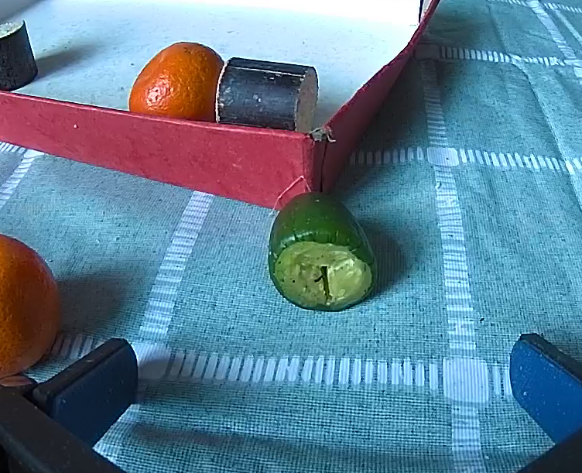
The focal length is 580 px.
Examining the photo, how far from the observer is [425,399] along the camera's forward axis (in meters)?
0.147

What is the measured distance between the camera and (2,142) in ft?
0.839

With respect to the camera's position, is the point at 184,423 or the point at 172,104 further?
the point at 172,104

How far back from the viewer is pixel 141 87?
229 mm

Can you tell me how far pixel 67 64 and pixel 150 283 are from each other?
19.0cm

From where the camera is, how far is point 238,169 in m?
0.201

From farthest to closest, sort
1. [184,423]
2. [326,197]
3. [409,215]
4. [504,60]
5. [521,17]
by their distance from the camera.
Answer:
[521,17], [504,60], [409,215], [326,197], [184,423]

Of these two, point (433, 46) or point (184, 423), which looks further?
point (433, 46)

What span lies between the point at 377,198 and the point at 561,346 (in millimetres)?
86

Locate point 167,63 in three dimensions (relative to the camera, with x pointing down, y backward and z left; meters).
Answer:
(-0.069, -0.225, 0.051)

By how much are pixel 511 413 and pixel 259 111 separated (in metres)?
0.141

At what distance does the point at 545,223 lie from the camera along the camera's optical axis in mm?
196

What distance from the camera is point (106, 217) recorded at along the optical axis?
20.9 centimetres

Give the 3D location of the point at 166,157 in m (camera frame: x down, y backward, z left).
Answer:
(-0.029, -0.210, 0.046)

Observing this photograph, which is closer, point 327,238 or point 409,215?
point 327,238

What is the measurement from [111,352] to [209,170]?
0.100 meters

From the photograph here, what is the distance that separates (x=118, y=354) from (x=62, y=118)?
0.130 metres

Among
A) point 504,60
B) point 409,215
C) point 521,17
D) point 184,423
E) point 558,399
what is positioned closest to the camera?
point 558,399

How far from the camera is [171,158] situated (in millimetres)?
209

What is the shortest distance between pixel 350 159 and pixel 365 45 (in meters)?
0.108

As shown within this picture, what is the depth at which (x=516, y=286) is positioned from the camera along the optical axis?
174mm

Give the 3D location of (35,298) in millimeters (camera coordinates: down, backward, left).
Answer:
(18, -150, 71)

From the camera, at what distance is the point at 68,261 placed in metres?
0.194
